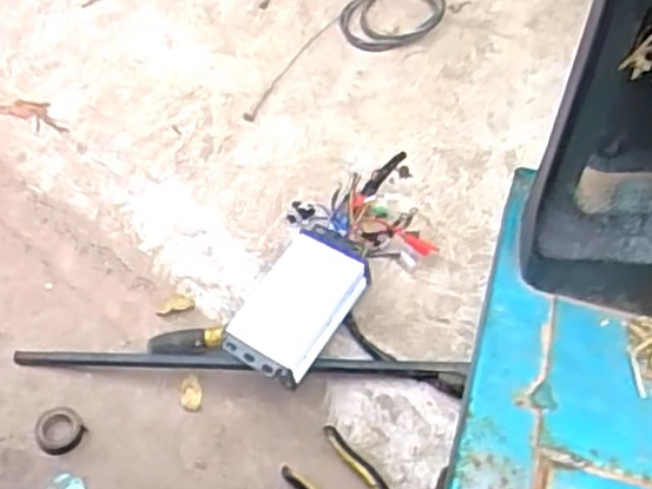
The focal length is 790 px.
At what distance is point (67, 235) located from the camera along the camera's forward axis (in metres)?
1.03

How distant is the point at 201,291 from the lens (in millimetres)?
954

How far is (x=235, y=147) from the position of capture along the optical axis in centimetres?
104.5

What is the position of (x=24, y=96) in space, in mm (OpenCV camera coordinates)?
(-465, -229, 1177)

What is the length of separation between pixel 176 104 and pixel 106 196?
0.17 m

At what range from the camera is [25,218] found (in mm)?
1057

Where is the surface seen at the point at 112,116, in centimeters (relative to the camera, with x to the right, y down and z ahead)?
(-31.3, -18.8, 113.0)

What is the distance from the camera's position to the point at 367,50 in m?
1.11

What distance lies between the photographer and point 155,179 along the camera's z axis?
104.4 cm

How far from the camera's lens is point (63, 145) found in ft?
3.67

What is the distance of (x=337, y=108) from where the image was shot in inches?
41.84

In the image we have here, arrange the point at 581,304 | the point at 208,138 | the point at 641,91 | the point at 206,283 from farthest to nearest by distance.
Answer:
the point at 208,138
the point at 206,283
the point at 581,304
the point at 641,91

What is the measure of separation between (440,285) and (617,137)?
2.203ft

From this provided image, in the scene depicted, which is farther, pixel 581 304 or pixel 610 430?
pixel 581 304

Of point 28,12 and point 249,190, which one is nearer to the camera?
point 249,190

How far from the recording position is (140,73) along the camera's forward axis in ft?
3.86

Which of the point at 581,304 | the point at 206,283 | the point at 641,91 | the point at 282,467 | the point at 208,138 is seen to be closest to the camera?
the point at 641,91

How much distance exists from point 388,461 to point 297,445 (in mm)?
96

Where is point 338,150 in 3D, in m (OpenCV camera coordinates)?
(0.016, -0.121, 1.013)

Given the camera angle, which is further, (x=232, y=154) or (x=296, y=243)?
(x=232, y=154)

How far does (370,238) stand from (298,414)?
0.21m

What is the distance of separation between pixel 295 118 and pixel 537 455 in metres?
0.90

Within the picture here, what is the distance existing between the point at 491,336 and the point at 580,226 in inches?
1.54
